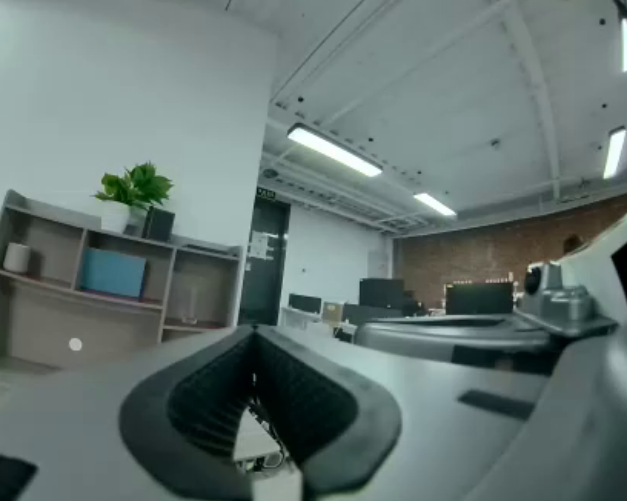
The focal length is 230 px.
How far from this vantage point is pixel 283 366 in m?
0.09

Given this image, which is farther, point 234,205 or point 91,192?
point 234,205

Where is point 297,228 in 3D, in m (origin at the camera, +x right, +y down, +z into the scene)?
(-0.293, -0.411, 4.320)

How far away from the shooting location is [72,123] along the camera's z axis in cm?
50.8

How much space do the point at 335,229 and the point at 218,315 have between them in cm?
416.5

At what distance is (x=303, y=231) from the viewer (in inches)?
173.48

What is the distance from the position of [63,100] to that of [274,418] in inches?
49.02

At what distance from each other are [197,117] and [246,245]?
25.65 inches

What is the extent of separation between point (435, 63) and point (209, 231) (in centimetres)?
210.7

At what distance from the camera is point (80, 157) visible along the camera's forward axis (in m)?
0.55

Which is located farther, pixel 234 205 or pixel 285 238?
pixel 285 238

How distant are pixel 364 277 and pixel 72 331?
5.24m

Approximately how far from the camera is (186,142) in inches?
32.73

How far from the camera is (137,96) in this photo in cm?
67.7

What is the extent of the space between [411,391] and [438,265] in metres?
5.86

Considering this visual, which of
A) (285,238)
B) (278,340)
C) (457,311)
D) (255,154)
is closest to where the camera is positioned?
(278,340)

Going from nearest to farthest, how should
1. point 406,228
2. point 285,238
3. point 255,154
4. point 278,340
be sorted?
point 278,340, point 255,154, point 285,238, point 406,228

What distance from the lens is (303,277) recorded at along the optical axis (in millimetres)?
4323

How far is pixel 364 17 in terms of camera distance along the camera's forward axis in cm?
114.4

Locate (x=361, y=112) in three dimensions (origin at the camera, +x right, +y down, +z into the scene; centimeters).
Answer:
(54.9, -136.2, 214.3)

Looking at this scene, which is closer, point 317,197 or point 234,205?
point 234,205

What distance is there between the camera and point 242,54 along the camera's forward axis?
103.6cm

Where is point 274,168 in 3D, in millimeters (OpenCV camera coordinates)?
(-503, -1111, 2970)
